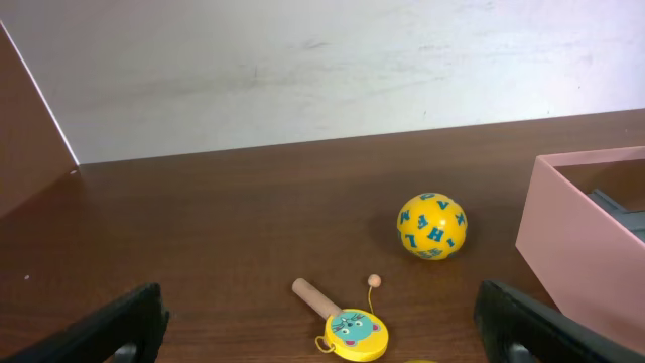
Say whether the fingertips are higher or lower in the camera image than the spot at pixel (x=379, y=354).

Higher.

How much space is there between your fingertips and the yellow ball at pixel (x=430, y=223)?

24.2 centimetres.

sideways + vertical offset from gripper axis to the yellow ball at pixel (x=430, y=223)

Right by 10.2 centimetres, then down by 10.1 centimetres.

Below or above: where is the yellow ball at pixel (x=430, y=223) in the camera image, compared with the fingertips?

Above.

